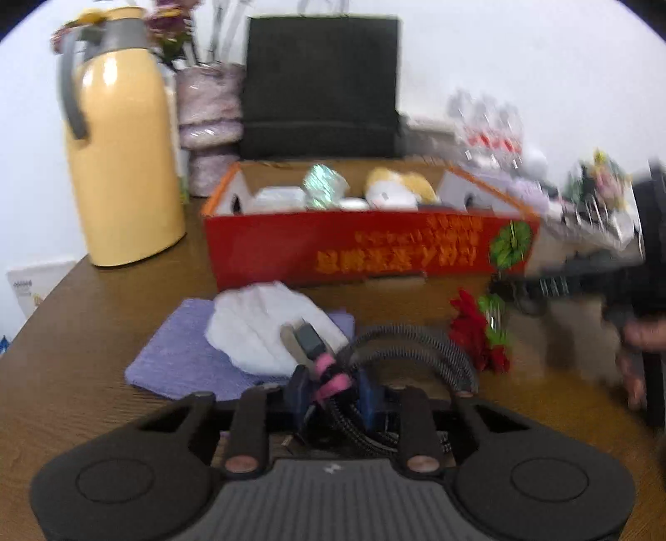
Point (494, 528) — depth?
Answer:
About 3.8 centimeters.
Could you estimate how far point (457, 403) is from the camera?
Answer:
It's 8.6 centimeters away.
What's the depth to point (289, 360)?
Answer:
Approximately 16.8 centimeters.
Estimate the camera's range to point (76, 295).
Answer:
Its depth is about 24.5 centimeters.
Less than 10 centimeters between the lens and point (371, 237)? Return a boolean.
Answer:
false
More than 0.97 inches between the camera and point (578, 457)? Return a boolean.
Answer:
true
